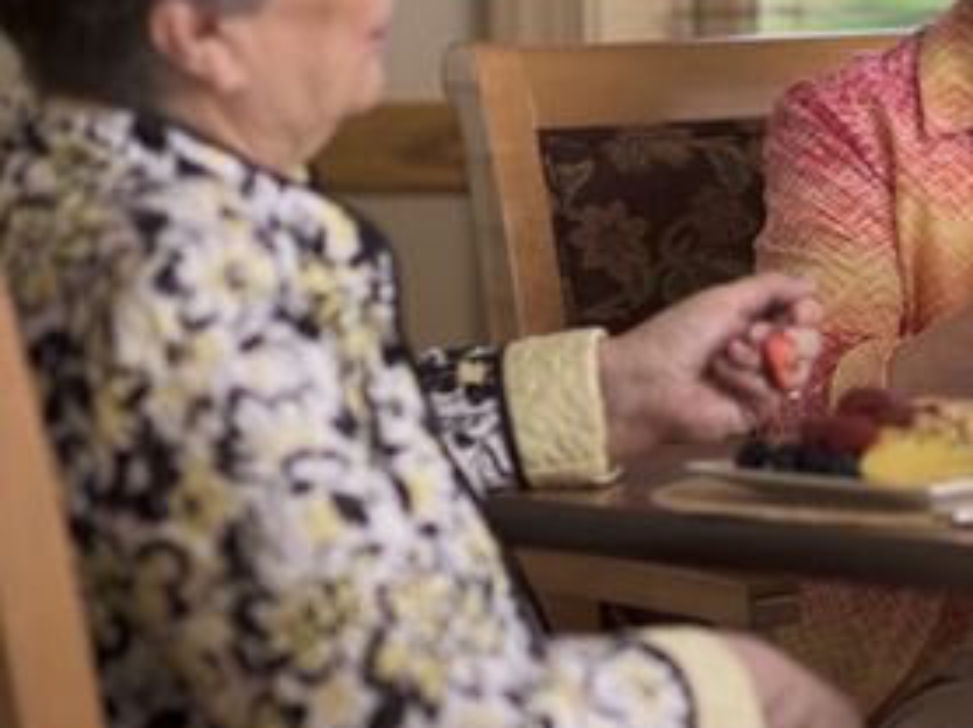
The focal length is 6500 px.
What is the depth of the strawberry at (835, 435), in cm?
390.6
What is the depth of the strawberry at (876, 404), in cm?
394.8
